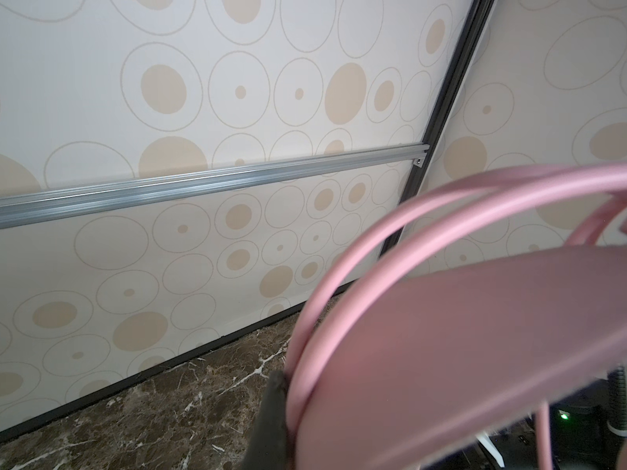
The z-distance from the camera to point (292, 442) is 67 millimeters.
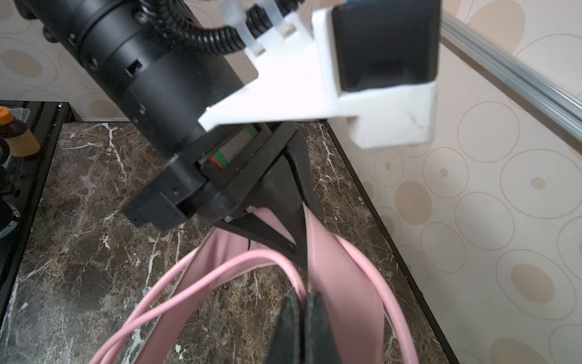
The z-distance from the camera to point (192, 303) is 162 millimeters.
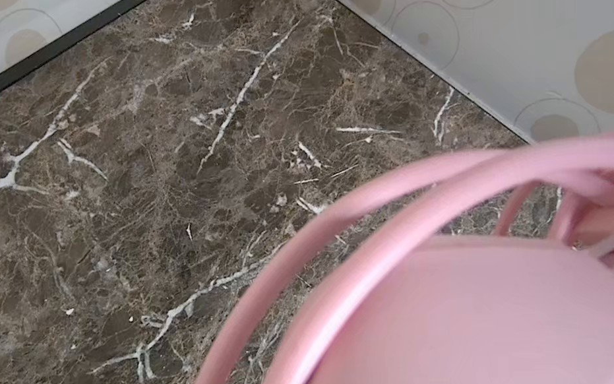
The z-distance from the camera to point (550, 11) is 615 millimeters.
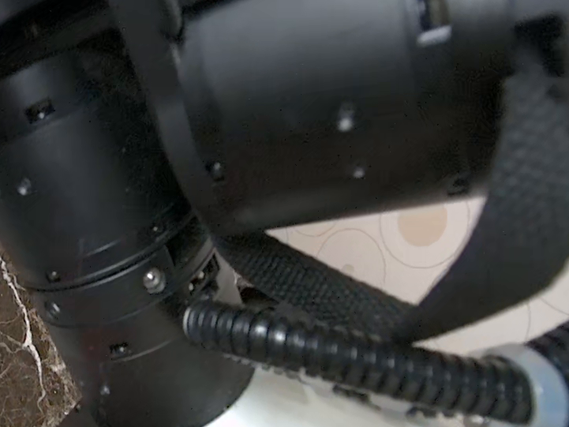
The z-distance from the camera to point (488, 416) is 109 millimeters.
